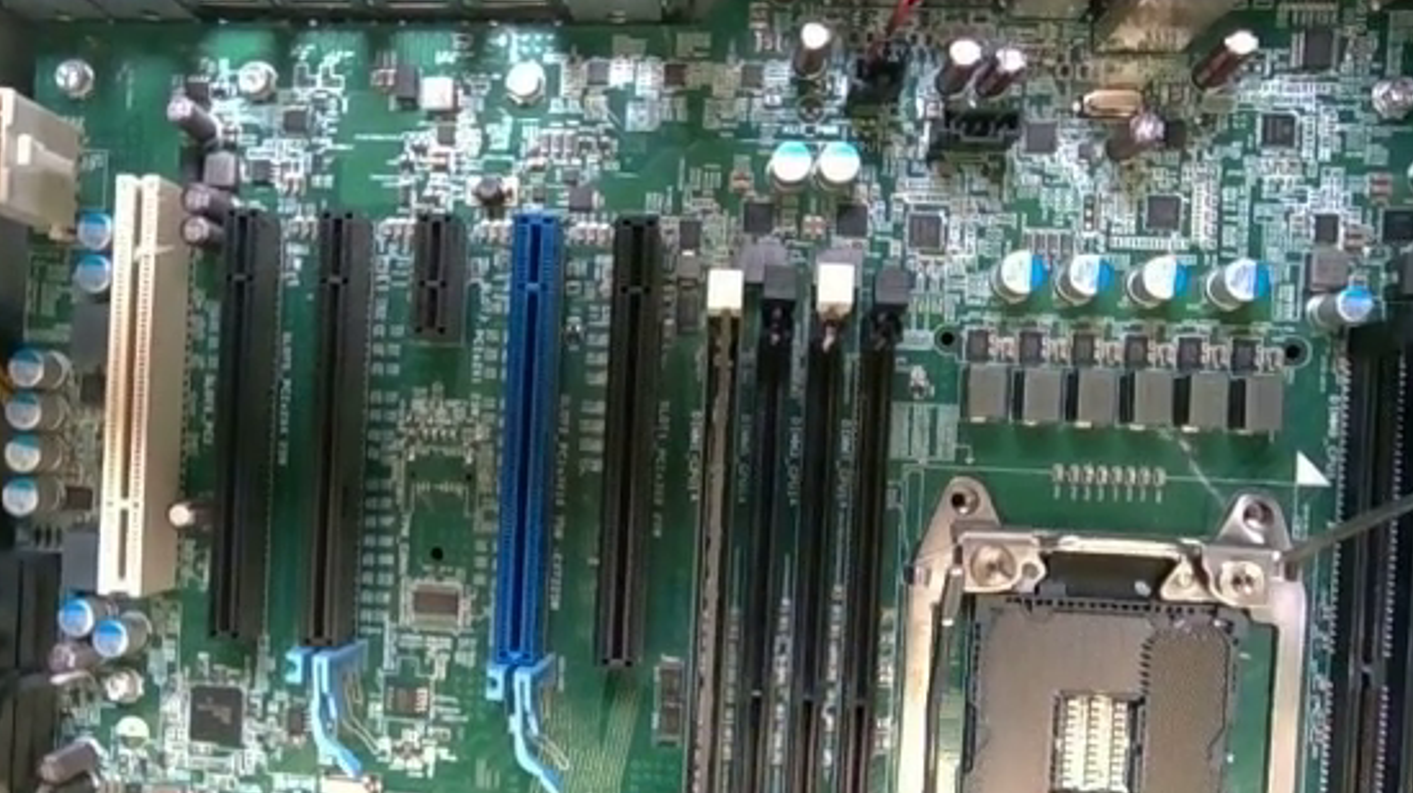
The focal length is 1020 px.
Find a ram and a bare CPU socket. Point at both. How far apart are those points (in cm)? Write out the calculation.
Ram: pixel (716, 567), depth ≈ 20.6 cm
Bare CPU socket: pixel (1097, 732), depth ≈ 20.1 cm
Gap across the image ≈ 8.3 cm
Depth gap = 20.6 - 20.1 = 0.5 cm
Distance = sqrt(gap across the image^2 + depth gap^2) = sqrt(8.3^2 + 0.5^2) = 8.3 cm
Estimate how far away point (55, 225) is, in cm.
21.7
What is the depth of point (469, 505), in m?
0.215
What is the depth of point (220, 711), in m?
0.219
